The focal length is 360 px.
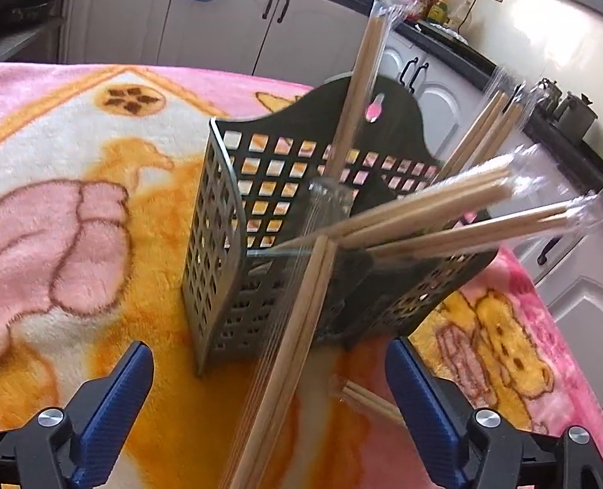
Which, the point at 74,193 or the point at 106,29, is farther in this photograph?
the point at 106,29

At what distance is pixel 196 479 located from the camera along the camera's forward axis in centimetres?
14.9

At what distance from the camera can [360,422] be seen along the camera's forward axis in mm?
209

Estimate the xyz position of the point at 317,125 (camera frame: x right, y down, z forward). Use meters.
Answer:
(0.009, -0.062, 0.179)

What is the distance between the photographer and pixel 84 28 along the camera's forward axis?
3.394ft

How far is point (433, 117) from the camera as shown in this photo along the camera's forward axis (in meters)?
0.976

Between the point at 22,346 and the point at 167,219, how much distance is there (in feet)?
0.478

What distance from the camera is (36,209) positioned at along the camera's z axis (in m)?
0.216

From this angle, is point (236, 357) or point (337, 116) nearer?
point (337, 116)

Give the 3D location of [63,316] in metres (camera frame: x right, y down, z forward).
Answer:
(-0.141, 0.043, 0.176)

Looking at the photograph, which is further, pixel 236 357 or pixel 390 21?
pixel 236 357

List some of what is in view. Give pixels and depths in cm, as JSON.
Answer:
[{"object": "blanket-covered counter", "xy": [5, 179], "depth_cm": 21.9}, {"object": "utensil basket", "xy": [259, 237], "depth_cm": 22.6}]

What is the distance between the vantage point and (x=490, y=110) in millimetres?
209

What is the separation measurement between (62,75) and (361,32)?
1.301 metres

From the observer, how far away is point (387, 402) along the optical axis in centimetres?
22.1

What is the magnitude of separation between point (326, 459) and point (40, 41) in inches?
62.03

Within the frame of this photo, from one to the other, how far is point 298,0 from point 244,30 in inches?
9.95

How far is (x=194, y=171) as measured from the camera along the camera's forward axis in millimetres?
314
